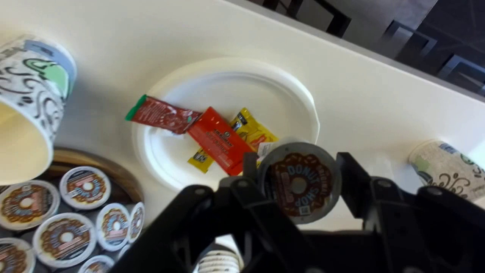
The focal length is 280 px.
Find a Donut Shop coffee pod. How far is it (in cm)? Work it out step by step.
Location: (298, 173)
Endpoints: (271, 151), (332, 207)
Size in pixels = sqrt((332 - 271)^2 + (207 - 151)^2) = 83 px
Actual size ≈ 4.8 cm
Distance from the camera = focal length * actual size / size in pixels = 280 * 4.8 / 83 = 16.2 cm
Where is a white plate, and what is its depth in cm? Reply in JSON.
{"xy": [228, 83], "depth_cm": 30.1}
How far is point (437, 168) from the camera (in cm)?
39.5
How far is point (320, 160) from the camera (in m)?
0.153
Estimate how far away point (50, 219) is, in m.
0.255
